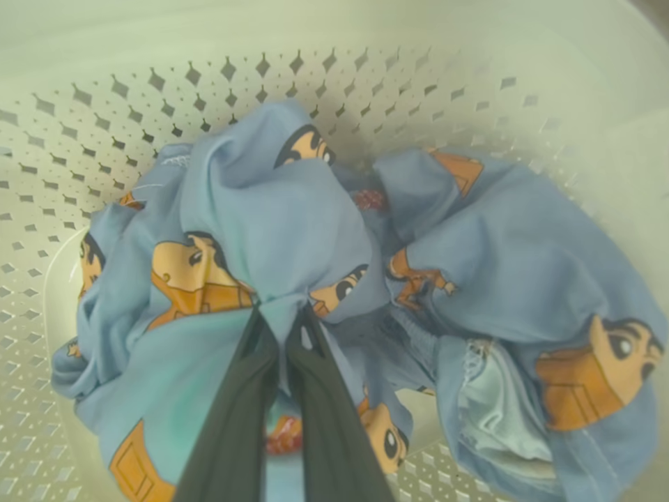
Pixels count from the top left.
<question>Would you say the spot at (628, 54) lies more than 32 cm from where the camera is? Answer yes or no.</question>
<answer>no</answer>
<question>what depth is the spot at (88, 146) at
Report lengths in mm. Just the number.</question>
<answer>130</answer>
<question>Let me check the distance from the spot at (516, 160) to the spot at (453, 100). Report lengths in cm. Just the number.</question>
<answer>4.5</answer>
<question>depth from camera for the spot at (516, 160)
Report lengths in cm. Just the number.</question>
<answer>18.2</answer>
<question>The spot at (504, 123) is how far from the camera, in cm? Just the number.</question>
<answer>17.3</answer>
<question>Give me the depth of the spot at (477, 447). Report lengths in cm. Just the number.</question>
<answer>14.7</answer>
